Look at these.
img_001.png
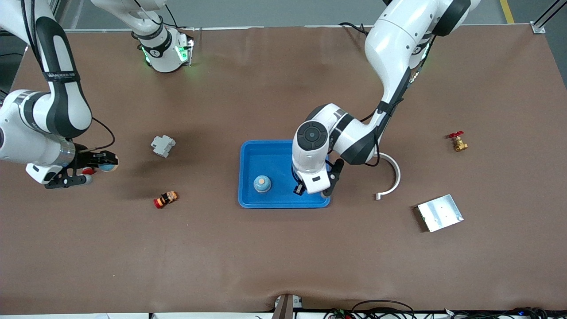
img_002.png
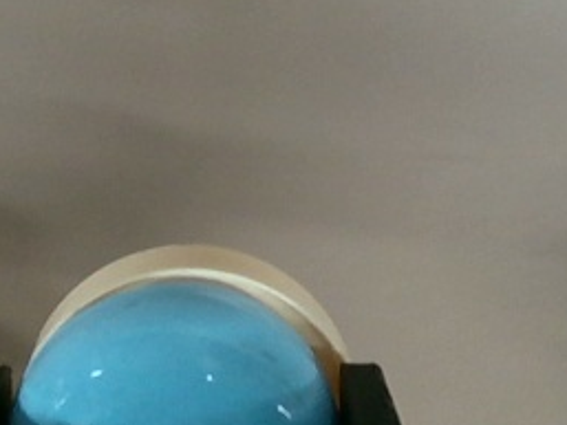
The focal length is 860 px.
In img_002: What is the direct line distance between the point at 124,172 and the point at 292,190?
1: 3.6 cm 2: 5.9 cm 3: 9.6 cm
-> 2: 5.9 cm
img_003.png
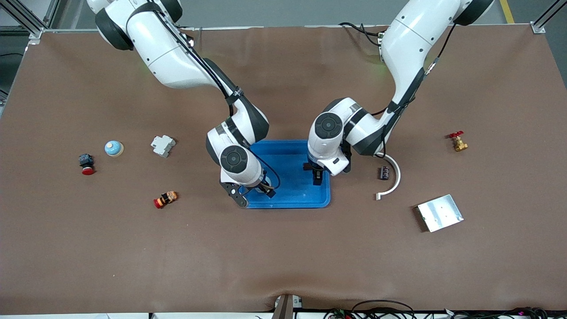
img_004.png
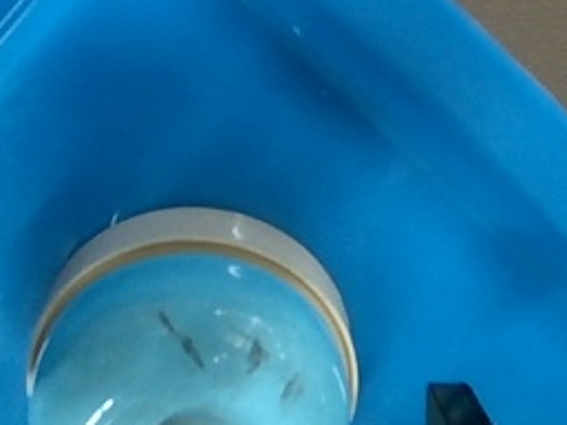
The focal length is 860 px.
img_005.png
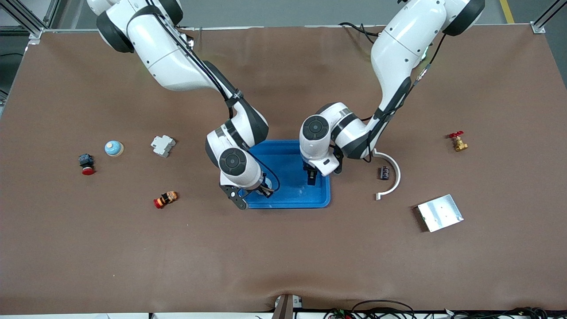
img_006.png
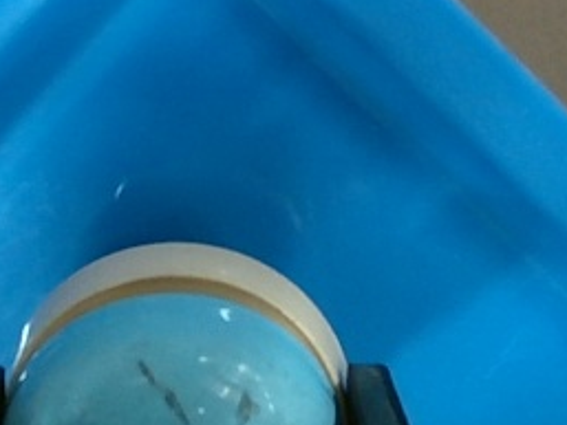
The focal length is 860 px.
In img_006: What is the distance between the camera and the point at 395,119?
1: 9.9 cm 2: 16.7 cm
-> 2: 16.7 cm
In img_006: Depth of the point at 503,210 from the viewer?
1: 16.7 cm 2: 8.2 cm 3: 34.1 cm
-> 1: 16.7 cm
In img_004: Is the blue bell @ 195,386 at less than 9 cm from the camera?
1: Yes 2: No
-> 2: No
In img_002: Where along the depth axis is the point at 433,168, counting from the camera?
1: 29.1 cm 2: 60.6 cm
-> 1: 29.1 cm
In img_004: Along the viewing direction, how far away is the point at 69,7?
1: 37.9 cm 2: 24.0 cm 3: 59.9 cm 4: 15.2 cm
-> 4: 15.2 cm
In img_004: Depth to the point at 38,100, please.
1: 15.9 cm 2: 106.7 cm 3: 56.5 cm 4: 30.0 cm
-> 1: 15.9 cm
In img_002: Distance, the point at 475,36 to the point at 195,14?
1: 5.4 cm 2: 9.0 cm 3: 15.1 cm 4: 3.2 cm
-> 2: 9.0 cm
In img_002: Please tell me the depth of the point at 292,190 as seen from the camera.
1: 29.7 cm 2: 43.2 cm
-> 1: 29.7 cm
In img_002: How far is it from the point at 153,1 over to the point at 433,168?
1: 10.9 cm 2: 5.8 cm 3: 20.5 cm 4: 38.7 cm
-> 1: 10.9 cm
